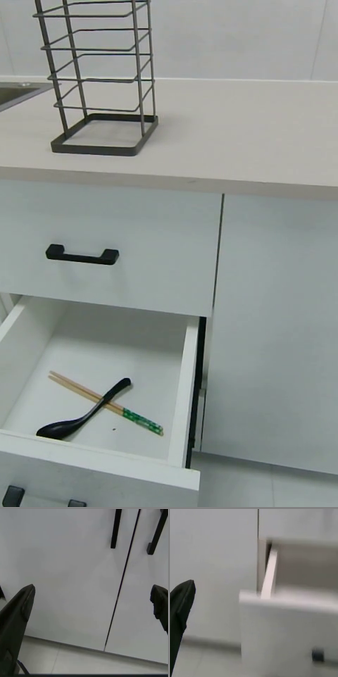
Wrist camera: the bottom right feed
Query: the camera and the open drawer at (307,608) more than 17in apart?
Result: nope
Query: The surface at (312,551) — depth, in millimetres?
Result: 718mm
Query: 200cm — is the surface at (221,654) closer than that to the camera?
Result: yep
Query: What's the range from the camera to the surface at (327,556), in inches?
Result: 28.3in
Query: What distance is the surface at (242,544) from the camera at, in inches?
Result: 19.9in
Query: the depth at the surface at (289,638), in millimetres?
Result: 353mm
